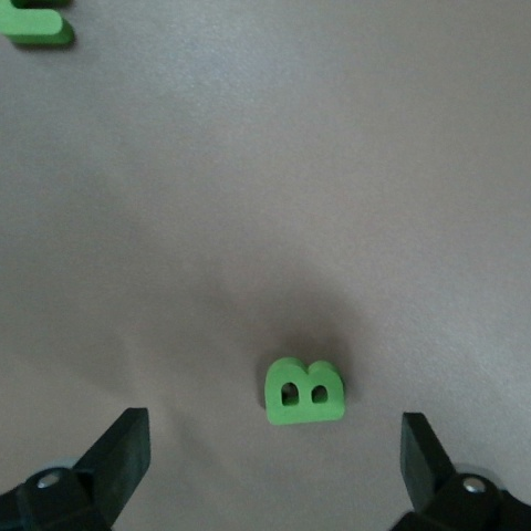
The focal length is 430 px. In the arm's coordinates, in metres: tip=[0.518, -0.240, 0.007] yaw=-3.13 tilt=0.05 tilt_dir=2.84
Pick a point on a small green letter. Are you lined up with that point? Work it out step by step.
Small green letter: pixel (301, 393)
Going straight down, the gripper lands at: (276, 424)
Offset right in the picture ≈ 0.010 m
Offset up in the picture ≈ 0.012 m
Picture right, in the arm's axes = (cos(yaw), sin(yaw)) = (cos(-3.13), sin(-3.13)) = (-1.000, -0.012)
Picture up, in the arm's axes = (-sin(yaw), cos(yaw)) = (0.012, -1.000)
Move = offset right * picture right + offset up * picture up = 0.010 * (-1.000, -0.012) + 0.012 * (0.012, -1.000) = (-0.010, -0.012) m
New position = tip + move = (0.518, -0.240) + (-0.010, -0.012) = (0.508, -0.252) m
Length of the move = sqrt((-0.010)^2 + (-0.012)^2) = 0.016 m
Lined up (within 0.02 m)? 0.016 < 0.02, so yes
